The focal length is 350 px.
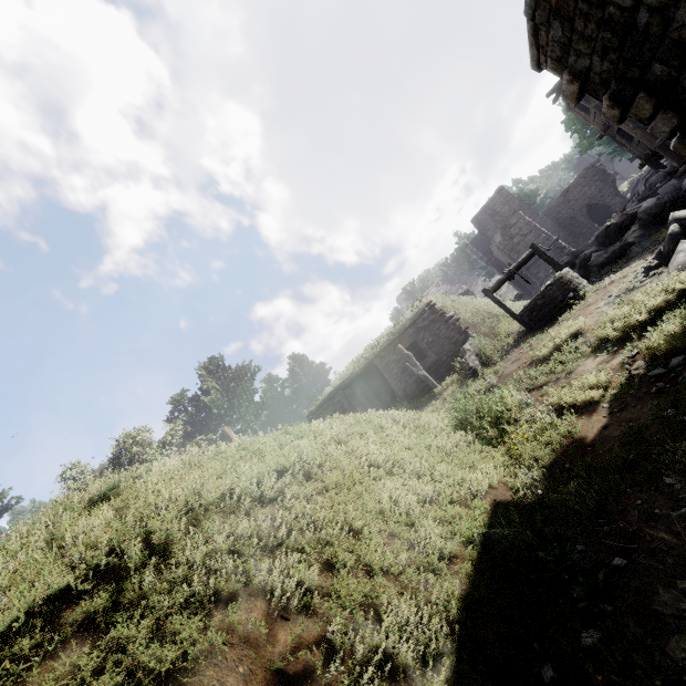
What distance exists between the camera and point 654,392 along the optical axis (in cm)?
409

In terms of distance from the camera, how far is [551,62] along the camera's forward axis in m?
6.26

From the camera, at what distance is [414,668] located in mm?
2480

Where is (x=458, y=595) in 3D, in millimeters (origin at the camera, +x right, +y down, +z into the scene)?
(902, 1975, 2788)

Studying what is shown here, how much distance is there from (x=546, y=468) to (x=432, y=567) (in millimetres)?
2161

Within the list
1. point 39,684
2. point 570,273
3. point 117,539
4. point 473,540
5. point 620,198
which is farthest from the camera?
point 620,198

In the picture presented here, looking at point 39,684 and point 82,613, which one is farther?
point 82,613

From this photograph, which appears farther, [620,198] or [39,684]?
[620,198]

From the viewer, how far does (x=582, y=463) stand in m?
4.02

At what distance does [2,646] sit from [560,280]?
460 inches

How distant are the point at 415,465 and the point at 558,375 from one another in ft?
11.0

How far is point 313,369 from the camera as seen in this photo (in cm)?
5511

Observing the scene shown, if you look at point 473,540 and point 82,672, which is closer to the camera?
point 82,672

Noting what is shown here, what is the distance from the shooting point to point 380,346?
15136 mm

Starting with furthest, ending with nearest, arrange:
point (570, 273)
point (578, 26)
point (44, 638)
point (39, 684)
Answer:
1. point (570, 273)
2. point (578, 26)
3. point (44, 638)
4. point (39, 684)

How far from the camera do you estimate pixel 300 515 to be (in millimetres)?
3534

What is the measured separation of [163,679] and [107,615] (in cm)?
61

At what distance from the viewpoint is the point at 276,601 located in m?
2.75

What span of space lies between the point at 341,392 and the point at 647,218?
1252 centimetres

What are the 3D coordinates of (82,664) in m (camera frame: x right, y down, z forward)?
(-1.63, 2.01, 2.23)

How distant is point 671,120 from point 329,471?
713cm

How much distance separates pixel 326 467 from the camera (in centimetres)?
433

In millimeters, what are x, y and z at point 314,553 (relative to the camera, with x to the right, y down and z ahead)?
(-251, 1871, 3163)
